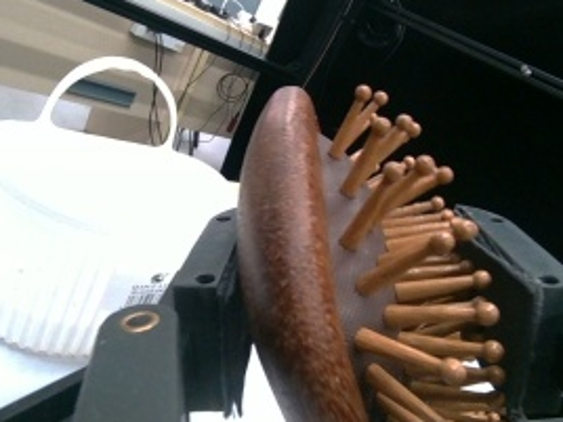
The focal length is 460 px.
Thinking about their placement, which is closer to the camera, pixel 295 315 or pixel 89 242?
pixel 295 315

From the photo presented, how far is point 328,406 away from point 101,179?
30.6cm

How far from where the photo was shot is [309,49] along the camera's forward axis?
148.5 cm

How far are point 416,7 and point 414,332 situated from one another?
1.574 meters

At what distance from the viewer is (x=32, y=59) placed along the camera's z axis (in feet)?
4.427

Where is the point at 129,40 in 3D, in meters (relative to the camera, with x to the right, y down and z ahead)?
(-0.471, -0.530, 1.450)

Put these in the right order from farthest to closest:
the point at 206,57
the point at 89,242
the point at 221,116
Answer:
the point at 221,116
the point at 206,57
the point at 89,242

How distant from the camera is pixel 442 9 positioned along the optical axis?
4.547 ft

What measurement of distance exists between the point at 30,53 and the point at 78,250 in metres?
1.339

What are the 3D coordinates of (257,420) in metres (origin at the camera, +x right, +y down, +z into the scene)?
(-0.015, 0.138, 0.298)

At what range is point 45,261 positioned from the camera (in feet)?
0.781

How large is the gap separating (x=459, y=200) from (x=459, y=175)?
7.6 cm

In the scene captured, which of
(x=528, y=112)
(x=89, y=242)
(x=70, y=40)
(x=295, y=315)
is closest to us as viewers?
(x=295, y=315)

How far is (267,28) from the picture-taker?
5.784ft

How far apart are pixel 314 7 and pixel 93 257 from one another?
1.377 meters

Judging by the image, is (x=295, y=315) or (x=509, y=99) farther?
(x=509, y=99)

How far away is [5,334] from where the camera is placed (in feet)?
0.852

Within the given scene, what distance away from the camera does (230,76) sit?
1.737 meters

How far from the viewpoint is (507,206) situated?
123.7 cm

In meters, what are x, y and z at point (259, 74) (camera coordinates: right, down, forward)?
(-0.068, -0.436, 1.467)

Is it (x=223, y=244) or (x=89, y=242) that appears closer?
(x=223, y=244)

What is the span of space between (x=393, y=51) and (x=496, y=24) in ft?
1.117

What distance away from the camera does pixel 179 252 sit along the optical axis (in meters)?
0.263
